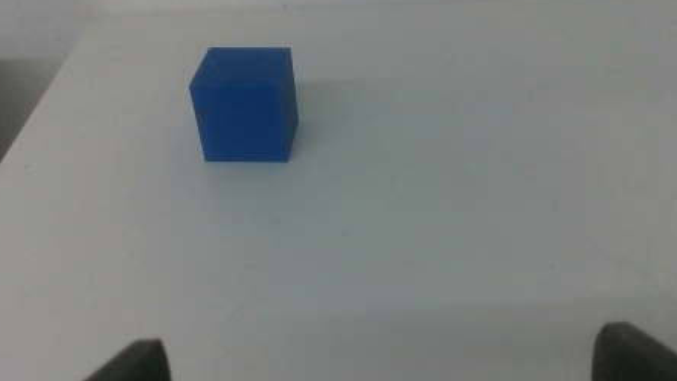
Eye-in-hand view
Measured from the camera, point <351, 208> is 36 centimeters away.
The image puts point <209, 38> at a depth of 56 centimeters.
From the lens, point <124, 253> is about 34 centimeters away.
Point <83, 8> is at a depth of 61 centimeters.
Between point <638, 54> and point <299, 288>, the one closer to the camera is point <299, 288>.
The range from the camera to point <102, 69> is 52 centimeters.
